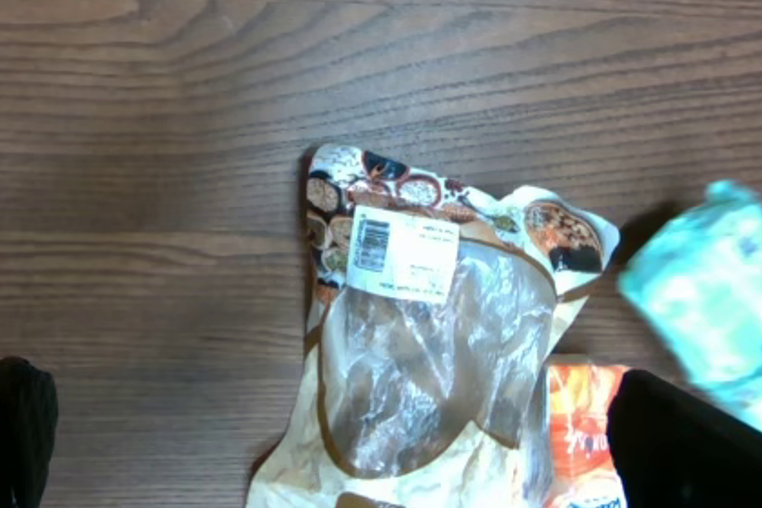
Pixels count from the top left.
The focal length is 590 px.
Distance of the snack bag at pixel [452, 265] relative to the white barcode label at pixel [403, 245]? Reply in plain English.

The real-world distance between the white barcode label at pixel [403, 245] and the snack bag at pixel [452, 265] is approximately 24 mm.

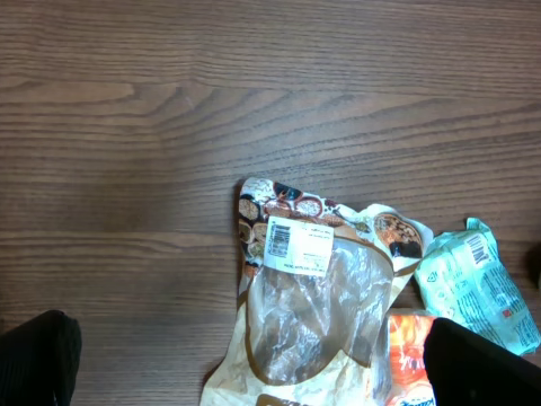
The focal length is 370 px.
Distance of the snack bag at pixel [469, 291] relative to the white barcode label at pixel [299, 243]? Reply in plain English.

The real-world distance between the white barcode label at pixel [299, 243] and the snack bag at pixel [469, 291] is approximately 165 mm.

